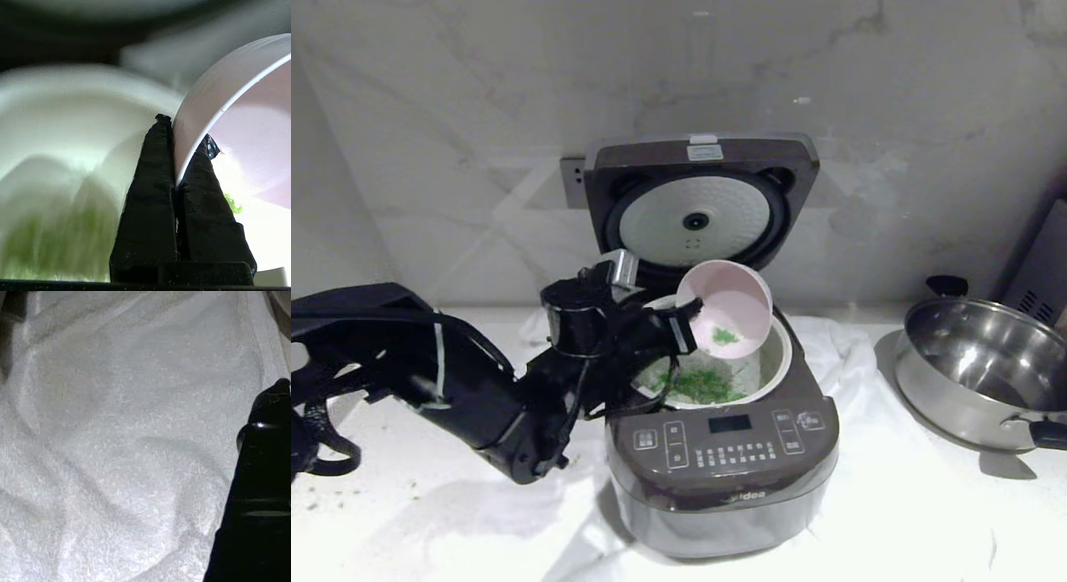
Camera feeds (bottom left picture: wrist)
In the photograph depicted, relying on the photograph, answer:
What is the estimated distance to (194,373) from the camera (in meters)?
0.45

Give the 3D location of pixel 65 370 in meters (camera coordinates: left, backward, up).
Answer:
(0.059, -0.472, 0.051)

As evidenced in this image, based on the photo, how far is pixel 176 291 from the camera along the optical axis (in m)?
0.53

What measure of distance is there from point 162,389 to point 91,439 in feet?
0.22

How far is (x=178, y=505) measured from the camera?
0.36 meters

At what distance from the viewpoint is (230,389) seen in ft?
1.41

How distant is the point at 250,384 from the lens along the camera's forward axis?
431 mm

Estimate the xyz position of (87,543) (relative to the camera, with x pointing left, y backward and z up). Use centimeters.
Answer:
(3.2, -35.5, -6.3)

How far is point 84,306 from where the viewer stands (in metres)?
0.52

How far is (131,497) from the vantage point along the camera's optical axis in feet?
1.23

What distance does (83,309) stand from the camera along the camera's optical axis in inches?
20.58

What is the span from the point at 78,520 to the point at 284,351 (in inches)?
8.32

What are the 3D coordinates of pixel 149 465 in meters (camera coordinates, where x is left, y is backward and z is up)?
(-0.004, -0.390, -0.019)

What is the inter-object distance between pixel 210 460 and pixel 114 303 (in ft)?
0.68

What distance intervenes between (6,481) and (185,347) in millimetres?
174

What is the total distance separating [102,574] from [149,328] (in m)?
0.24

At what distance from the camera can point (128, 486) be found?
0.38 meters
